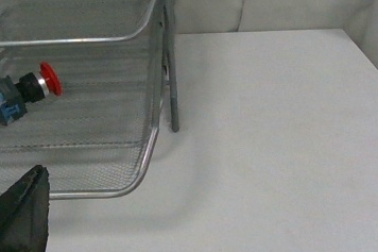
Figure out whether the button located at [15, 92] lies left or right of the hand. Left
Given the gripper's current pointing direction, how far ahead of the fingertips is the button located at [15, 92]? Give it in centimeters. 25.7 cm
